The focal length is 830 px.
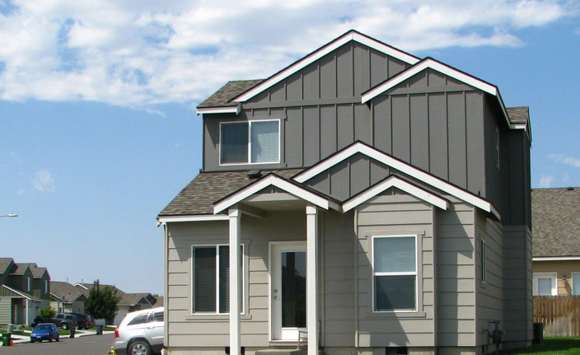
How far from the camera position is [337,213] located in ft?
57.4

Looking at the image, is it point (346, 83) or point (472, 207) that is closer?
point (472, 207)

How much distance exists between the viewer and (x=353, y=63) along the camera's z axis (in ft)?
71.4

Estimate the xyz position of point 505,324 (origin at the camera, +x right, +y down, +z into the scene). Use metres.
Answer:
(5.85, 3.98, 22.10)

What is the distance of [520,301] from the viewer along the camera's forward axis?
22.3 metres

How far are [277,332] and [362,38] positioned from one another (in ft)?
26.5

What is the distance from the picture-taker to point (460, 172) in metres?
19.5

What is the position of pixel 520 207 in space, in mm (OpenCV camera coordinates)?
(6351, 835, 22551)

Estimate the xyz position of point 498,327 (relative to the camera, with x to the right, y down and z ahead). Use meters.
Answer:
(5.15, 3.71, 20.13)

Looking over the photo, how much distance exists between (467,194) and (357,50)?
6.38 meters

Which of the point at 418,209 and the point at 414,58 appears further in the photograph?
the point at 414,58

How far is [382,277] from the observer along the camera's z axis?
16801 mm

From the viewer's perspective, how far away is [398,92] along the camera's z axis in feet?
66.3

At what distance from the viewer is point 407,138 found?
20.1 metres

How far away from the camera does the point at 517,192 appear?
74.5 feet

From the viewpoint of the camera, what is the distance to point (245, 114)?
22175 mm

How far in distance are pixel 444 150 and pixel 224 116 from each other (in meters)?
6.11

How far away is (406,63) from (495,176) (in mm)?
3753

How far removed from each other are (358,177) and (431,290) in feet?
10.2

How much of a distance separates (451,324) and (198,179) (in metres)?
8.07

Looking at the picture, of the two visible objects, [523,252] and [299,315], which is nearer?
[299,315]
